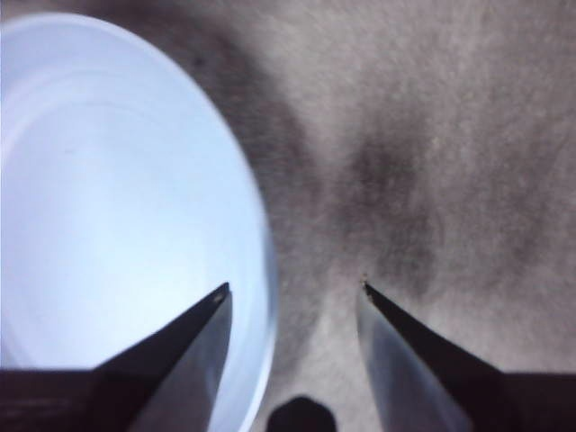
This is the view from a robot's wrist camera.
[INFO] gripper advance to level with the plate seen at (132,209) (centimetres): 4.7
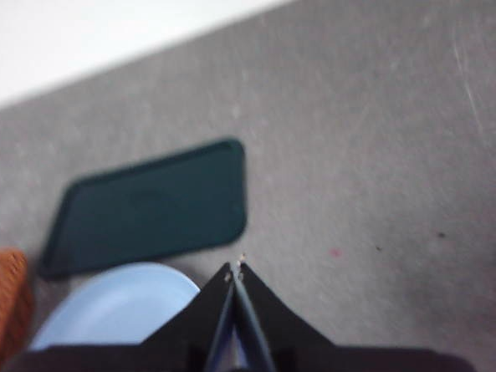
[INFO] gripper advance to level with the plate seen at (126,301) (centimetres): 21.9
